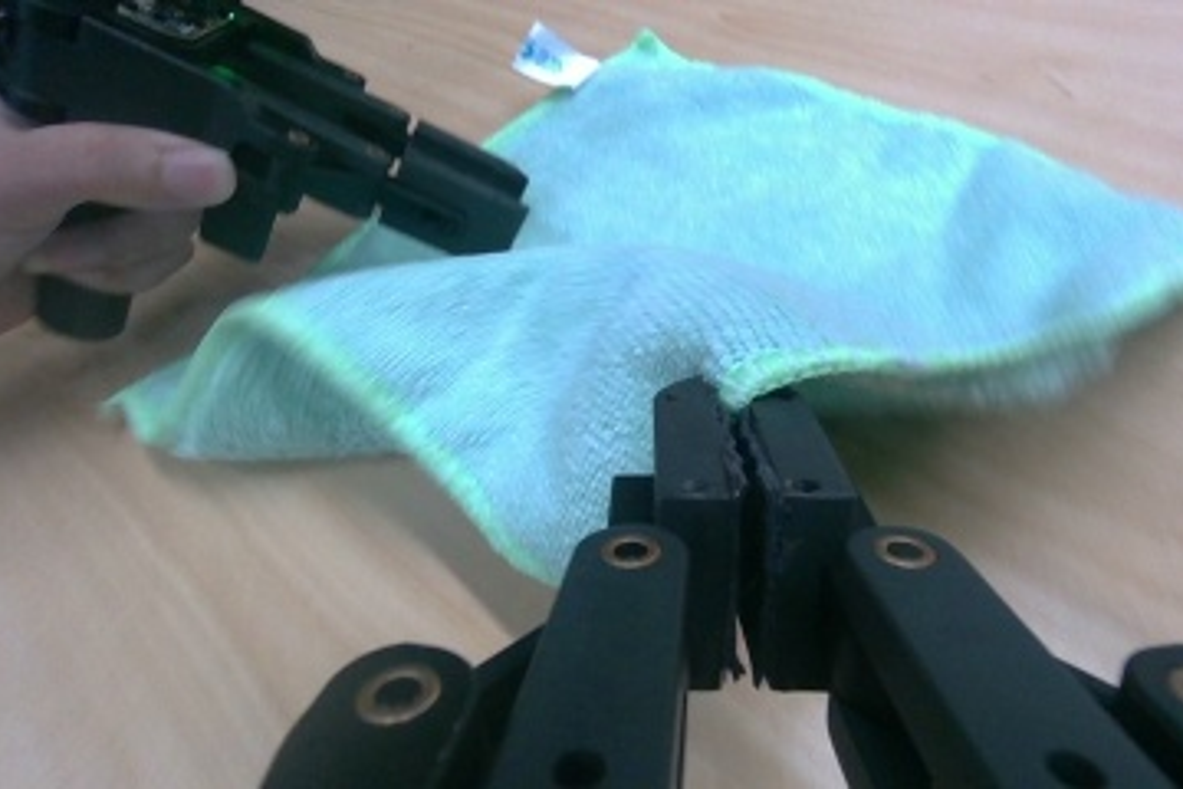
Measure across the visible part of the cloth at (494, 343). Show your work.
True size: about 27.4 cm
Endpoints: (179, 455), (1034, 152)
Size in pixels = sqrt((1034 - 179)^2 + (455 - 152)^2) = 907 px
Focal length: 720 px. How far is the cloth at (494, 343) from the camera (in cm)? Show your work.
Depth = focal length * true size / size in pixels = 720 * 27.4 / 907 = 21.8 cm
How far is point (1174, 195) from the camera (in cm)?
20.8
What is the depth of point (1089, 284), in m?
0.184
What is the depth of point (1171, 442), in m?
0.162
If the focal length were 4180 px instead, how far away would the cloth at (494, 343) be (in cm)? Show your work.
Depth = focal length * true size / size in pixels = 4180 * 27.4 / 907 = 126.3 cm
